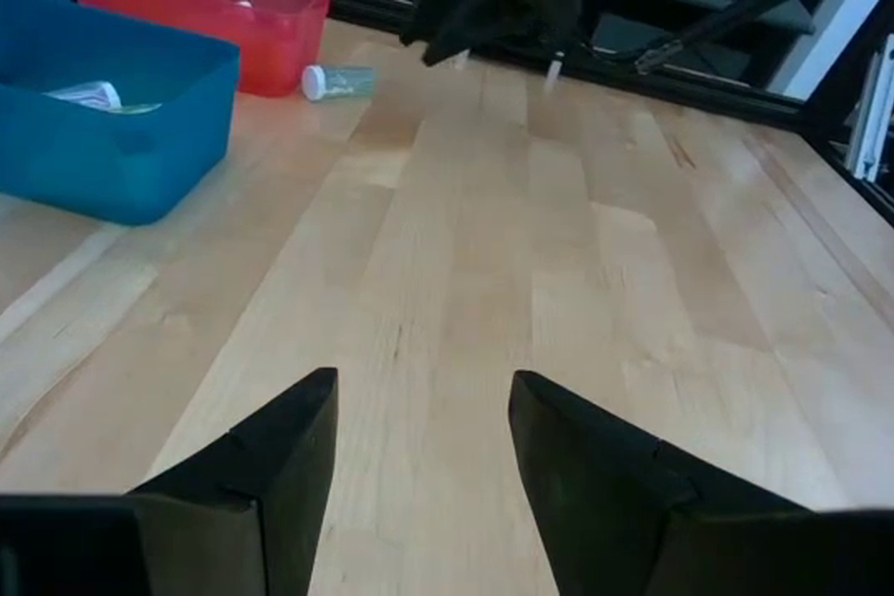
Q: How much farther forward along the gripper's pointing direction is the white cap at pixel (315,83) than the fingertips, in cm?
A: 38.2 centimeters
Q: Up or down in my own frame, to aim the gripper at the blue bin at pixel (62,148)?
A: up
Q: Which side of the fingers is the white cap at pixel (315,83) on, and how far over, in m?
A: left by 0.063 meters
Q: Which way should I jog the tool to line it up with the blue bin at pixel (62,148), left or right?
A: left
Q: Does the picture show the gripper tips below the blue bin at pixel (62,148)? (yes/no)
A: yes
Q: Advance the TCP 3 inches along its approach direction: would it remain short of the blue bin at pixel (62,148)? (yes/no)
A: yes
